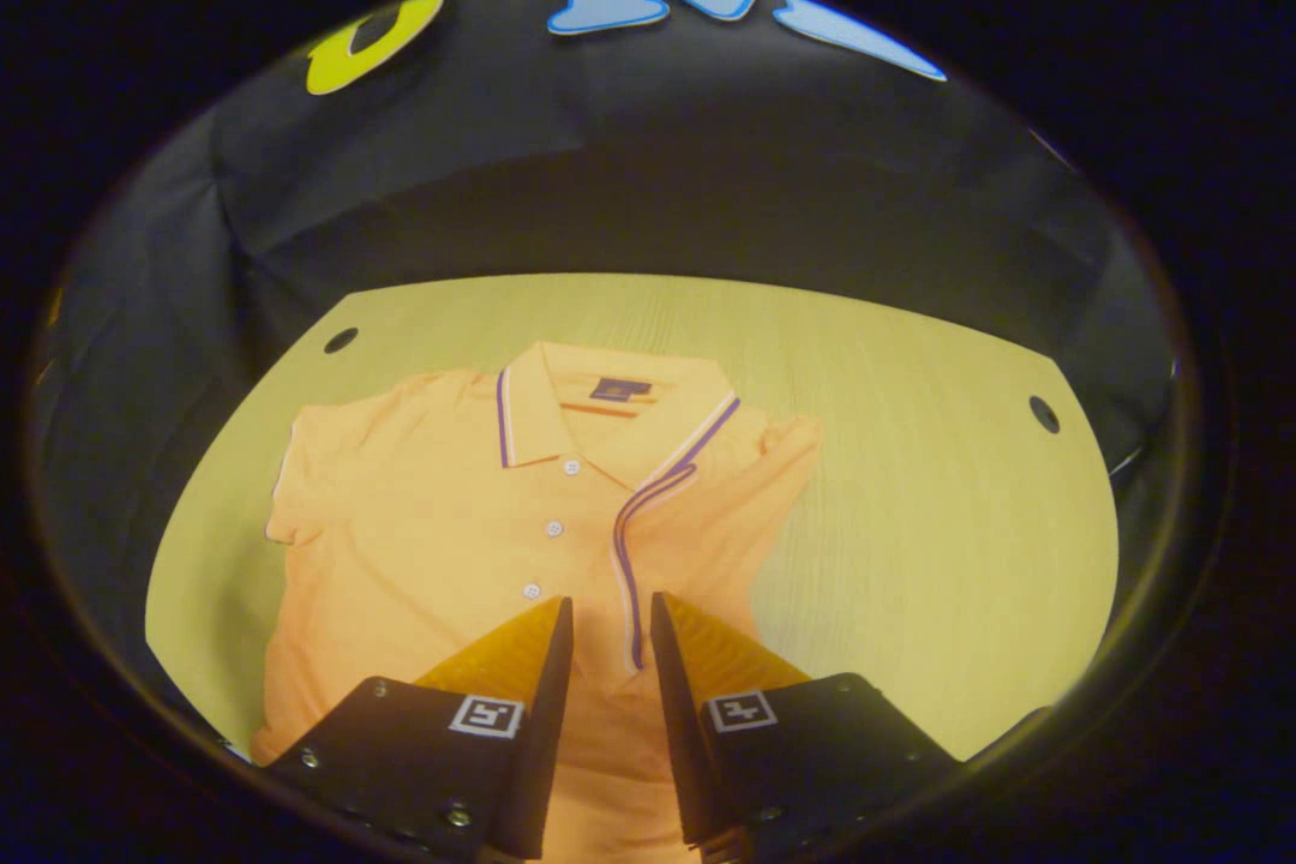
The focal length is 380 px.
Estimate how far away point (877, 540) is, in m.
0.18
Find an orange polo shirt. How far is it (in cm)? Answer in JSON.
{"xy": [582, 478], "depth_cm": 23.7}
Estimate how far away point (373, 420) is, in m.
0.28
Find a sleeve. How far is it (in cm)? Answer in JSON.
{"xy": [347, 436], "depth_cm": 27.2}
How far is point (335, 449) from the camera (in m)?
0.27
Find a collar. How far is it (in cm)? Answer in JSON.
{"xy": [661, 439], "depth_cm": 25.2}
